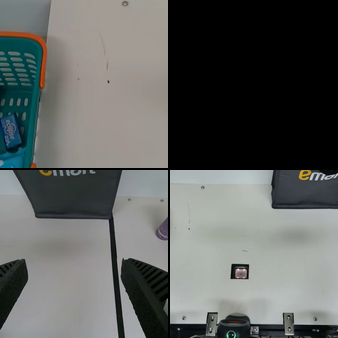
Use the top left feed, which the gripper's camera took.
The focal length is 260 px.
### would the small blue pack at column 11, row 133 be more than 7.1 cm across
Reply YES or NO.
NO.

### What's the depth to the small blue pack at column 11, row 133 (cm)?
57.0 cm.

